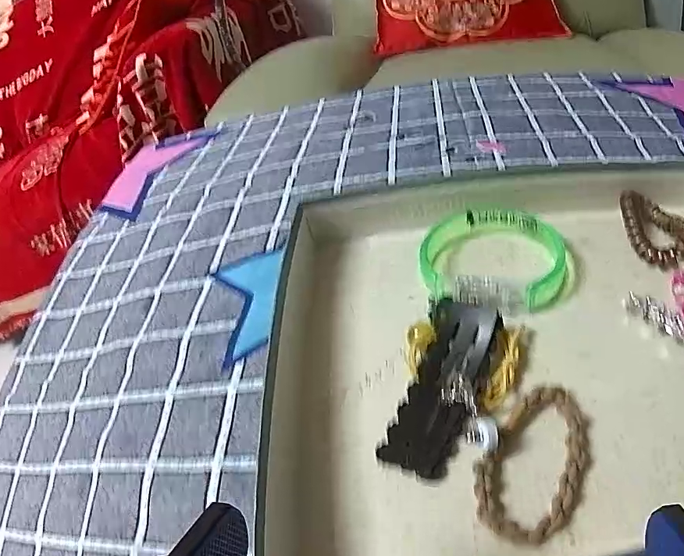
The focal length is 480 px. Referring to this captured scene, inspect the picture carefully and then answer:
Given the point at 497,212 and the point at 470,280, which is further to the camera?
the point at 497,212

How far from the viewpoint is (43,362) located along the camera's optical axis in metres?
0.30

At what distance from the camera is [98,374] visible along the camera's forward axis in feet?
0.90

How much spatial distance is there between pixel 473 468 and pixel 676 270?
158 millimetres

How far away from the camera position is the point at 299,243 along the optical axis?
26.6cm

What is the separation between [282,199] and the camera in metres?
0.36

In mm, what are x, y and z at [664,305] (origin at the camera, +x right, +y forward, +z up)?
(159, 202, -8)

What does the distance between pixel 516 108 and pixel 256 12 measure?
1136 millimetres

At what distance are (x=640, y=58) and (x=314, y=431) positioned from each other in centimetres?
92.2

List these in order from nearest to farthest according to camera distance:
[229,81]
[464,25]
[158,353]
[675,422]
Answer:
[675,422]
[158,353]
[464,25]
[229,81]

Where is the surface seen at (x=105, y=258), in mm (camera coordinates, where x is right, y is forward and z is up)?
(-201, 374, 25)

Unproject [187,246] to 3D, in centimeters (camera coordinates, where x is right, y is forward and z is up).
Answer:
(-11.5, 34.7, 2.6)

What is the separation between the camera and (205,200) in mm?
393

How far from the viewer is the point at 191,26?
85.8 centimetres

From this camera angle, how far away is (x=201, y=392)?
0.24m

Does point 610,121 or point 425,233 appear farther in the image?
point 610,121

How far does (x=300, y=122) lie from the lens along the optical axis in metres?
0.47

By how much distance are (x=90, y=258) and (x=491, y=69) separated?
697 millimetres

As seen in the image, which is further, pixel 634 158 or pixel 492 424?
pixel 634 158

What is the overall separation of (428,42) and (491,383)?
90.0 cm

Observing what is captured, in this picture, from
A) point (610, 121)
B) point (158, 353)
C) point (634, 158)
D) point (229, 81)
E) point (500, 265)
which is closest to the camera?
point (500, 265)

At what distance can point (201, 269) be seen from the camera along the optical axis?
1.051ft

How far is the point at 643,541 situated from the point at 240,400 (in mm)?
191
